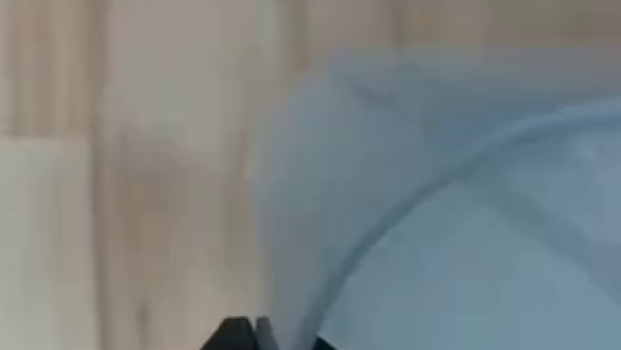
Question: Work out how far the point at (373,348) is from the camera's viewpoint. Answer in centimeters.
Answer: Around 17.6 cm.

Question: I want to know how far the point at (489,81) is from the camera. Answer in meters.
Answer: Around 0.175 m.

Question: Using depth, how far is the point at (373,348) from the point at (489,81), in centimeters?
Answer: Around 7.1 cm.

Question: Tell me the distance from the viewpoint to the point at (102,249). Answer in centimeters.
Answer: Around 17.4 cm.

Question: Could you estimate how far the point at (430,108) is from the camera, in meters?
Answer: Around 0.175 m.

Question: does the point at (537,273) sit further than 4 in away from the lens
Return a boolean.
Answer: True

